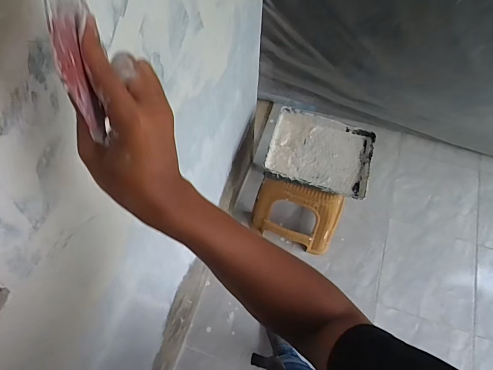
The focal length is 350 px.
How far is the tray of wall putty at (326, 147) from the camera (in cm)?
124.0
